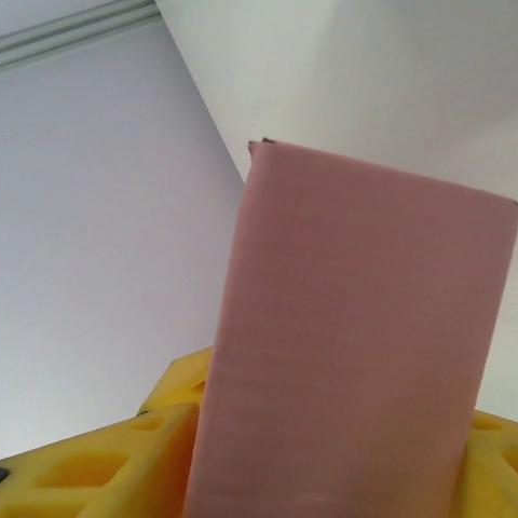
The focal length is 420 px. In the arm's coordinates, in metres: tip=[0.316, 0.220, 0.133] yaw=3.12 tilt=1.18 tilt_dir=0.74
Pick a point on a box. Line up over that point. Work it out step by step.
Box: pixel (366, 324)
Spot straight below the gripper: right of the image
Gap right in the image ≈ -0.007 m
Gap up in the image ≈ 0.035 m
Image right, in the arm's axes = (cos(yaw), sin(yaw)) = (cos(3.12), sin(3.12)) = (-1.000, 0.022)
Image up, in the arm's axes = (-sin(yaw), cos(yaw)) = (-0.022, -1.000)
Move = gap right × image right + gap up × image up = -0.007 × (-1.000, 0.022) + 0.035 × (-0.022, -1.000) = (0.006, -0.035) m
New position = tip + move = (0.316, 0.220) + (0.006, -0.035) = (0.322, 0.185) m
Distance to move = √(0.006² + (-0.035)²) = 0.036 m
Lined up before the move (within 0.02 m)? 0.036 ≥ 0.02, so no
